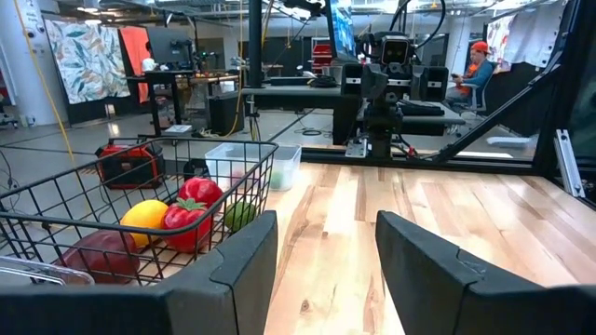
- The red pepper @ <184, 212>, left of the hand or right of it?
(A) right
(B) left
- B
- Work out how far the red pepper @ <184, 212> is from the camera's viewpoint.
(A) 391 mm
(B) 183 mm
- A
